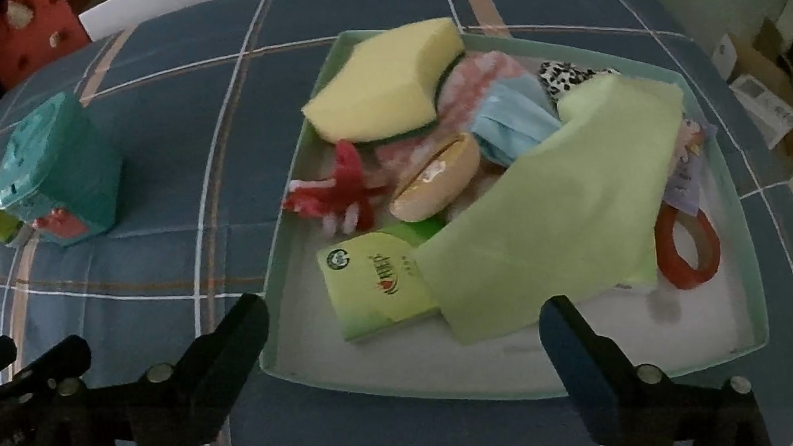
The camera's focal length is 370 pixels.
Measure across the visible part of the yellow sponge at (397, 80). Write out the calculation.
Actual size: about 9.4 cm
Edge pixels: (303, 112), (450, 63)
Size in the image = sqrt((450 - 303)^2 + (112 - 63)^2) = 155 px
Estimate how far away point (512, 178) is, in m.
0.164
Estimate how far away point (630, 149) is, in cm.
15.6
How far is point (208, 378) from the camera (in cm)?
6.6
